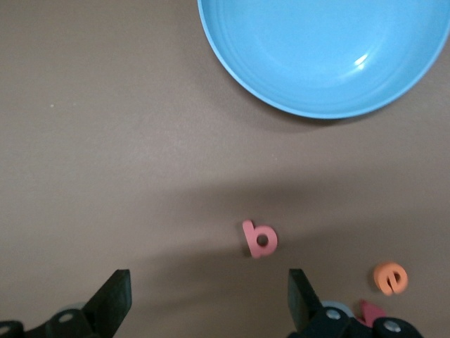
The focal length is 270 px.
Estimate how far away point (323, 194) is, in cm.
23.5
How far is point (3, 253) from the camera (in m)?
0.23
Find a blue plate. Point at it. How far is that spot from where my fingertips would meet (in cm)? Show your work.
Where the fingertips would meet: pixel (210, 275), depth ≈ 16.4 cm
Blue plate: pixel (319, 59), depth ≈ 22.8 cm
Ahead = object depth - fingertip depth = 22.8 - 16.4 = 6.4 cm
Right of the fingertips ≈ 8.8 cm
Down from the fingertips ≈ -15.7 cm
Straight-line distance = sqrt(ahead^2 + right^2 + down^2) = sqrt(6.4^2 + 8.8^2 + (-15.7)^2) = 19.1 cm
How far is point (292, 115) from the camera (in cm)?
23.3
